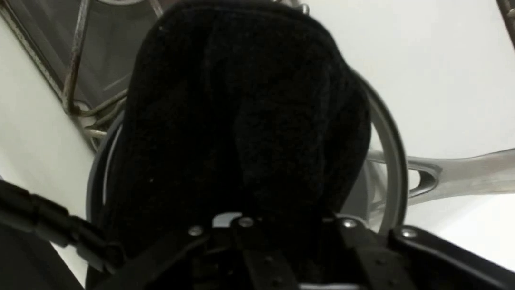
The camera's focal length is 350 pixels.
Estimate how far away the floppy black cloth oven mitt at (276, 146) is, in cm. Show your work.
Real size: about 10.6 cm
Edges: (125, 112), (361, 166)
Apparent size = sqrt((361 - 125)^2 + (166 - 112)^2) = 242 px
Distance = focal length * real size / apparent size = 350 * 10.6 / 242 = 15.3 cm
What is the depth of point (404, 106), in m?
0.342
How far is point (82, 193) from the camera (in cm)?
30.9
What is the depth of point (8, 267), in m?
0.440
